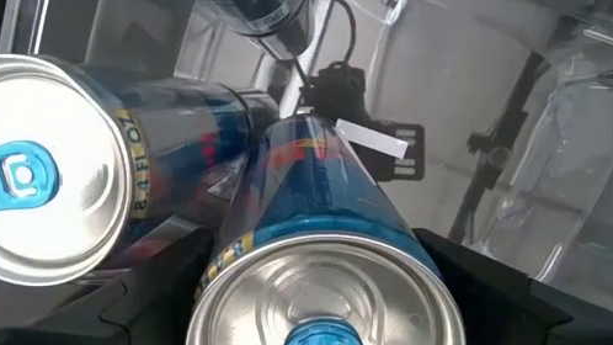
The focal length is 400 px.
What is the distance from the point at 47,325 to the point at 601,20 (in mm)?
242

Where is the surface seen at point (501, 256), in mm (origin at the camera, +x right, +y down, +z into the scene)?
(103, 45, 217)

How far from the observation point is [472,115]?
0.20 m

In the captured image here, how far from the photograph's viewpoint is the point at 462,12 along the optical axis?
197 mm

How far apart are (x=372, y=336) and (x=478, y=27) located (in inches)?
6.85

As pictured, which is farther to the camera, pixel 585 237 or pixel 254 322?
pixel 585 237

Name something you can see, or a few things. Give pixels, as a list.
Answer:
- blue can [315, 208]

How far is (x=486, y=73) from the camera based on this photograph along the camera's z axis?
0.661ft

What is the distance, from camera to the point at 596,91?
0.20 m

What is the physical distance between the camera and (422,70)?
0.20 m

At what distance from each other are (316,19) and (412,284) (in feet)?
0.53

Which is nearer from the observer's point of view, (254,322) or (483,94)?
(254,322)

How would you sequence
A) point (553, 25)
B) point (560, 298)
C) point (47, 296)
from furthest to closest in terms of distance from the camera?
point (47, 296), point (553, 25), point (560, 298)

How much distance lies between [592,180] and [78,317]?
232mm

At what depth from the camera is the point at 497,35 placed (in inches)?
7.79

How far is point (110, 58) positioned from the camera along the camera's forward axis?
0.21 meters

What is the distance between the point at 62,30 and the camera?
0.689ft

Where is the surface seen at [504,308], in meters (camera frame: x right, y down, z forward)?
(0.034, 0.024, 0.071)
